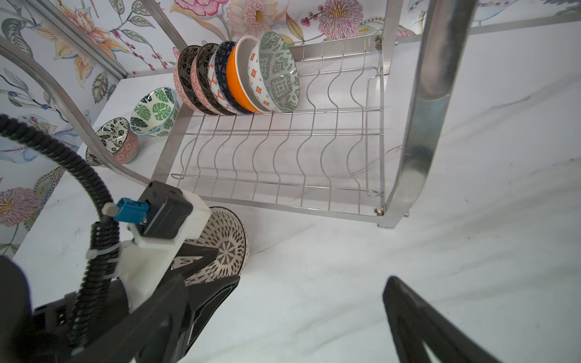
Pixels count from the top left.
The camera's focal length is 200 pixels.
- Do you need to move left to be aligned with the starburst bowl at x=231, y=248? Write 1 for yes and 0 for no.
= 1
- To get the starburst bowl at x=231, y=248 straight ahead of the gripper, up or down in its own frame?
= down
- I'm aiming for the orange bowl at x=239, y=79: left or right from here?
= left
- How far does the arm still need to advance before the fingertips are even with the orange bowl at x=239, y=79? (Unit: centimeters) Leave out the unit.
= 26.2
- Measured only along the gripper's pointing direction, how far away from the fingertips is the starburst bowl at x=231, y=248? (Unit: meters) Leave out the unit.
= 0.128
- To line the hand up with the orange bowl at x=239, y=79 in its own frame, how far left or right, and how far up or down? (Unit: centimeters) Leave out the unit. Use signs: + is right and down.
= -6.8, -7.1
